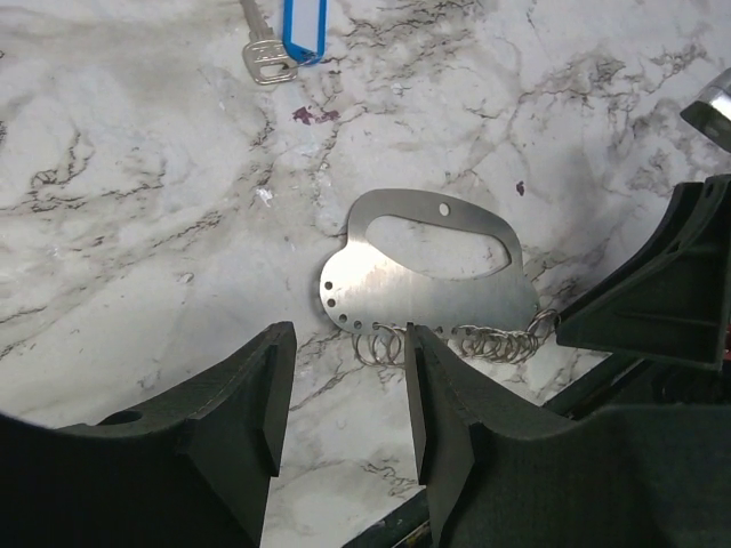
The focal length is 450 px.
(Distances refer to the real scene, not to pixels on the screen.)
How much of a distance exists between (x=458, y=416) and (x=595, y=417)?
0.040m

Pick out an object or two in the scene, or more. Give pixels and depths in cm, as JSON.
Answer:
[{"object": "blue-tagged key", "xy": [264, 57], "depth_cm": 21.3}]

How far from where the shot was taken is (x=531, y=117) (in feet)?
0.993

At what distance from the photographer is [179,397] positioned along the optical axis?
8.5cm

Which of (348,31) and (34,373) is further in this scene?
(348,31)

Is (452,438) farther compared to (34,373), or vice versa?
(34,373)

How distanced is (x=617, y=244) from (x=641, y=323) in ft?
0.366

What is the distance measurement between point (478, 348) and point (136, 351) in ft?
0.602

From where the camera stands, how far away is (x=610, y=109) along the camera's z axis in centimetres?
34.7

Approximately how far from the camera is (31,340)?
16.5cm

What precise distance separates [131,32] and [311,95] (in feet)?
0.267

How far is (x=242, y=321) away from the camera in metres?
0.203

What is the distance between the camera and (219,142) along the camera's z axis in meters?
0.202

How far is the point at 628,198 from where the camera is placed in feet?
1.159

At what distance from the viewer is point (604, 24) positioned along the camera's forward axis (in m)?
0.350

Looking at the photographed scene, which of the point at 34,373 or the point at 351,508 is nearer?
the point at 34,373

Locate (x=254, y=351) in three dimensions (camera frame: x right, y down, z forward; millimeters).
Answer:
(-30, 18, 116)

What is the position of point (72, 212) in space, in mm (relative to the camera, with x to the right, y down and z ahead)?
(-116, -26, 173)
